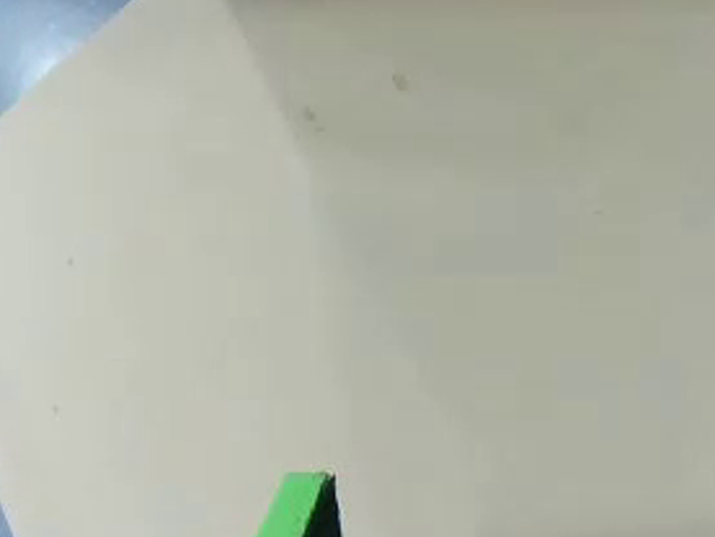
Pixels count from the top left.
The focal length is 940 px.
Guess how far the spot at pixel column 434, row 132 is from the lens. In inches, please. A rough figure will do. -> Roughly 20 inches.
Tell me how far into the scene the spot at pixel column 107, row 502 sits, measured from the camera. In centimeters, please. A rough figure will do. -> 55 centimeters from the camera.
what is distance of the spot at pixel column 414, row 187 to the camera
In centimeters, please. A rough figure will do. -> The depth is 51 centimeters.
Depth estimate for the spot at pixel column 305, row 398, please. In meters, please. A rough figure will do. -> About 0.51 meters.
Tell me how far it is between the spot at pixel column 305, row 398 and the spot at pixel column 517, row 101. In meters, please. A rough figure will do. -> roughly 0.20 meters
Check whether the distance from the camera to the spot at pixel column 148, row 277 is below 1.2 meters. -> yes
